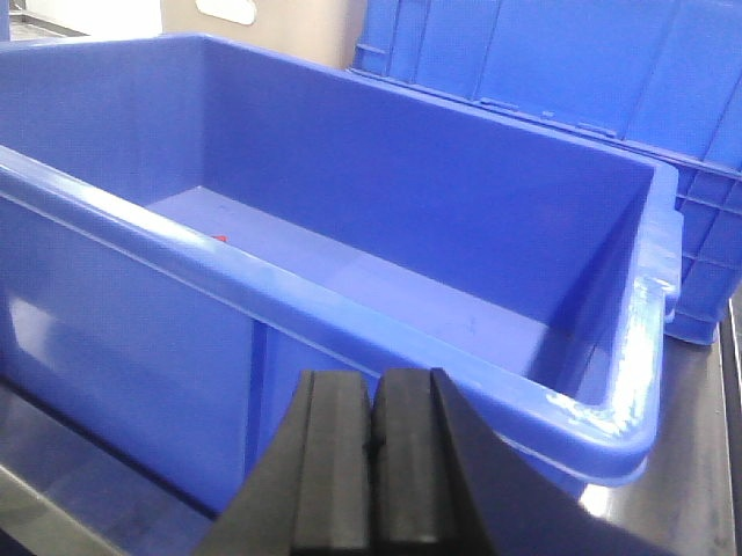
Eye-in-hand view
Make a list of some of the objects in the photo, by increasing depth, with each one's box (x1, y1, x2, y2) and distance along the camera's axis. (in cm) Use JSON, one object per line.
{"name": "blue plastic bin", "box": [0, 36, 682, 509], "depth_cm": 24.8}
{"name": "blue plastic bin", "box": [355, 0, 742, 344], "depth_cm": 47.6}
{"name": "beige cardboard box", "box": [161, 0, 366, 68], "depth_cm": 59.0}

